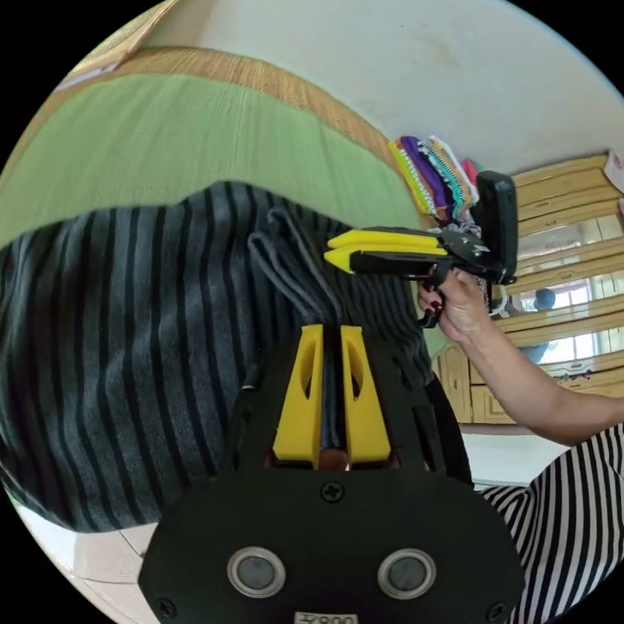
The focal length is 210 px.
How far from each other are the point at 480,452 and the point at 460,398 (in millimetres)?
522

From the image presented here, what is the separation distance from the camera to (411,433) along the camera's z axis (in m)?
0.06

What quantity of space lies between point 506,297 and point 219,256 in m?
1.68

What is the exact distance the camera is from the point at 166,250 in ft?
0.54

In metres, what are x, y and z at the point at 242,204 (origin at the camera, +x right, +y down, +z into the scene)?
(-0.081, -0.122, 0.217)

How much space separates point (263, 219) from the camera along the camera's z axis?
231mm

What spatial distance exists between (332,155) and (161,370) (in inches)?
21.81

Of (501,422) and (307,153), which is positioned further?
(501,422)

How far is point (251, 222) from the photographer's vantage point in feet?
0.73

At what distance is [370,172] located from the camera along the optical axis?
1.781 feet

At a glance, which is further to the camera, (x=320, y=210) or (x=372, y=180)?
(x=372, y=180)

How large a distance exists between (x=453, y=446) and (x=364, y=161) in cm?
79.8

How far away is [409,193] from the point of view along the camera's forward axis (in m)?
0.71

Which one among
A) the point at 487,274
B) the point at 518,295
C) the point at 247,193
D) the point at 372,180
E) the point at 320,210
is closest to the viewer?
the point at 487,274

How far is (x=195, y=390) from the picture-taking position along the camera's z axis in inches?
6.29

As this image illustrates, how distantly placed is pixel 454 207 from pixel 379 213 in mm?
478

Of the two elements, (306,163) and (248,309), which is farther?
(306,163)

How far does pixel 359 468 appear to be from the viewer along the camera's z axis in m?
0.06

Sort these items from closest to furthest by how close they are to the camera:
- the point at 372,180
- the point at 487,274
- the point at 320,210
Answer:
the point at 487,274
the point at 320,210
the point at 372,180

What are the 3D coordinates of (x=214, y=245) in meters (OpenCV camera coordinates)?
(-0.100, -0.070, 0.199)

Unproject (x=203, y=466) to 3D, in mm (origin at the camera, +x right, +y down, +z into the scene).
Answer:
(-100, 130, 137)

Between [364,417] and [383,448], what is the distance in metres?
0.01

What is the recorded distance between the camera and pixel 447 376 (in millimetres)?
1500
